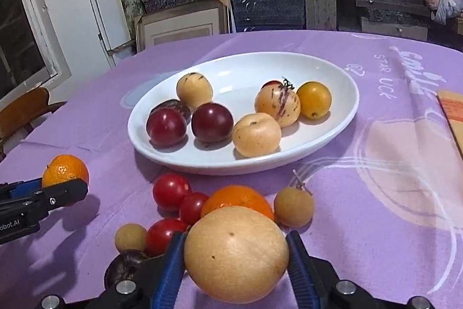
From the camera's viewpoint, the farther of the round tan pear seen at (235, 259) and the dark purple fruit seen at (124, 267) is the dark purple fruit.
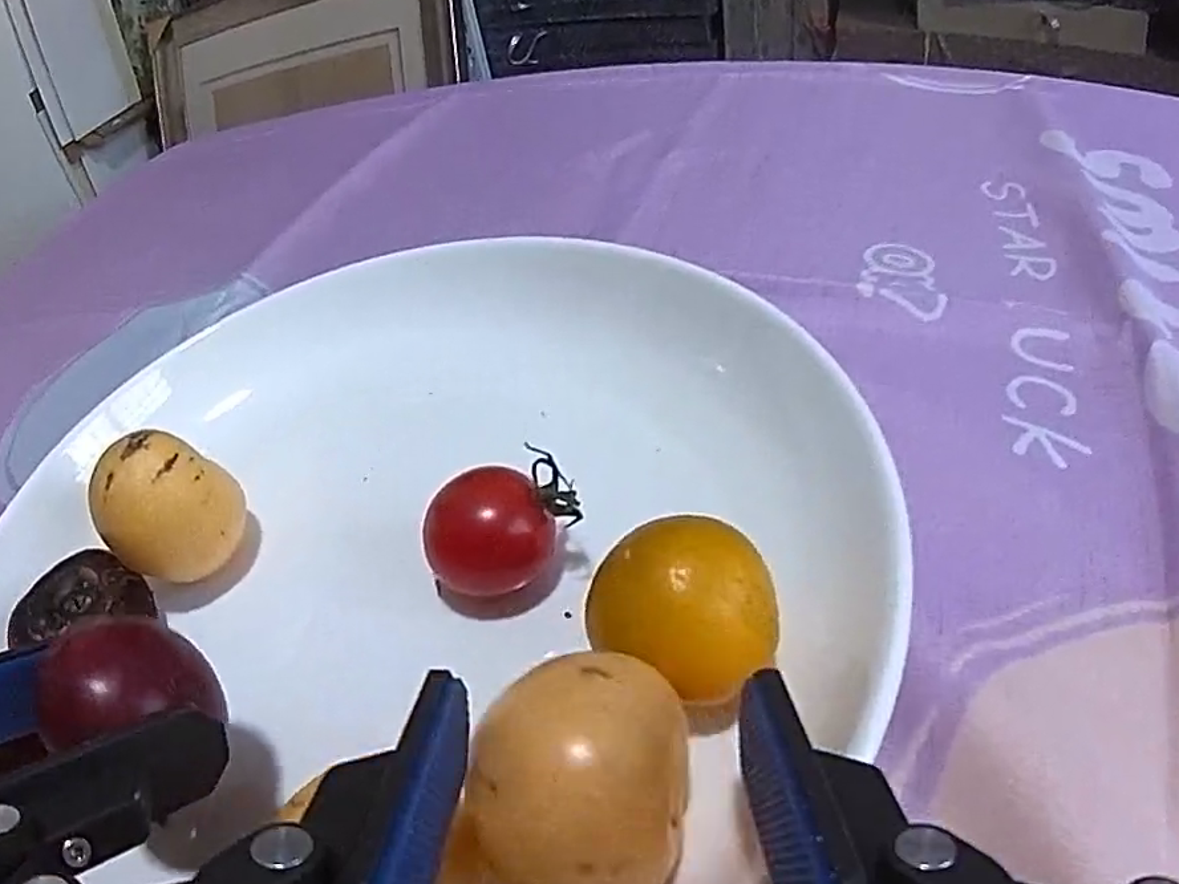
From the camera's viewpoint, the farther of the white plate seen at (748, 364) and the tan round fruit seen at (578, 802) is the white plate.
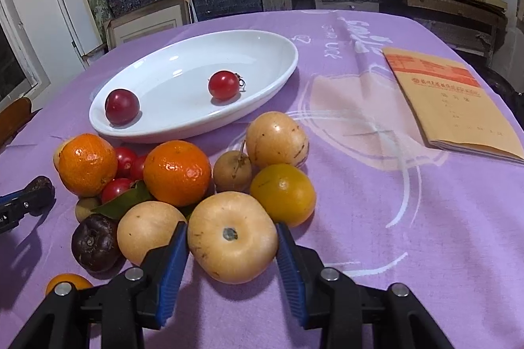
From the camera's viewpoint, the farther of the pale yellow round fruit seen at (232, 236) and the white oval plate seen at (255, 53) is the white oval plate.
